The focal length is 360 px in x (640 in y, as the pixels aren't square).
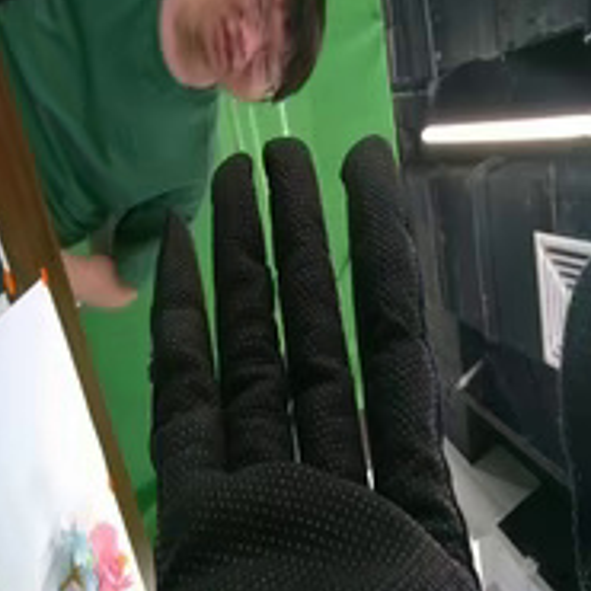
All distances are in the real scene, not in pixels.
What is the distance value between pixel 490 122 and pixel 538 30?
0.30m

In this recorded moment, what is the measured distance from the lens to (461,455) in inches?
130.82

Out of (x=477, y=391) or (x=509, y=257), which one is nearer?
(x=509, y=257)

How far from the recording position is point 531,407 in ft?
8.44

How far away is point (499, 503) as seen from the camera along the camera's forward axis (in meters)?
2.91

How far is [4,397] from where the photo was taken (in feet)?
0.90

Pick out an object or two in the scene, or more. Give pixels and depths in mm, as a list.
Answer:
- pink flower (107, 586): 331 mm

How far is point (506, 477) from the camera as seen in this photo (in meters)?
3.04

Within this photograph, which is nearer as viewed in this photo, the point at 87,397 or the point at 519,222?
the point at 87,397

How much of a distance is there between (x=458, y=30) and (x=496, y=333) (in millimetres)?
1130

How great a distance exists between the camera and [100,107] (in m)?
0.68

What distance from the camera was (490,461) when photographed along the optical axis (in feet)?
10.53

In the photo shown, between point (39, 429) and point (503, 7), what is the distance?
2248 mm

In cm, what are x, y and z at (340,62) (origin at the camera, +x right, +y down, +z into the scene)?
(18.6, -54.5, 150.6)

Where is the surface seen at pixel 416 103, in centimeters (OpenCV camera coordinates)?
(89.8, -79.8, 267.8)

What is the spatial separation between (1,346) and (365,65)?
1478 millimetres

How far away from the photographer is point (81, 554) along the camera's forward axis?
0.941 feet

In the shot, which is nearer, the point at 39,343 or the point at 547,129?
the point at 39,343
